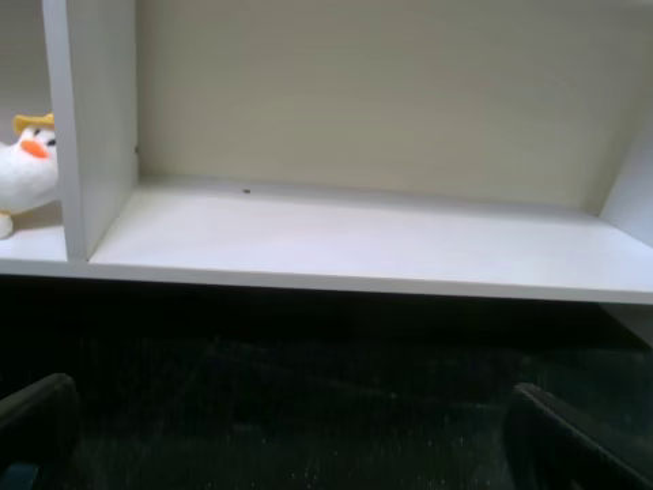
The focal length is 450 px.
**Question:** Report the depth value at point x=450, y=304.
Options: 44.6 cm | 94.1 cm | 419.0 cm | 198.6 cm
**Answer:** 44.6 cm

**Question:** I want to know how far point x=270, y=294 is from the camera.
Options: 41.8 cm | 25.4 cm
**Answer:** 41.8 cm

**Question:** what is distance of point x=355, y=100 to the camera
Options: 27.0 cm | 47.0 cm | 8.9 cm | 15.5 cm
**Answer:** 47.0 cm

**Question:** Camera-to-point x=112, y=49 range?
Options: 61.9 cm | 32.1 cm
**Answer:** 32.1 cm

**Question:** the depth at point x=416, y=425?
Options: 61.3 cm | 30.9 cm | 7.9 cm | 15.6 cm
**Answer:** 30.9 cm

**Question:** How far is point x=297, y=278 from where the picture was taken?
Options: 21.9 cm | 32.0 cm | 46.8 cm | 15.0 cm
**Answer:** 32.0 cm

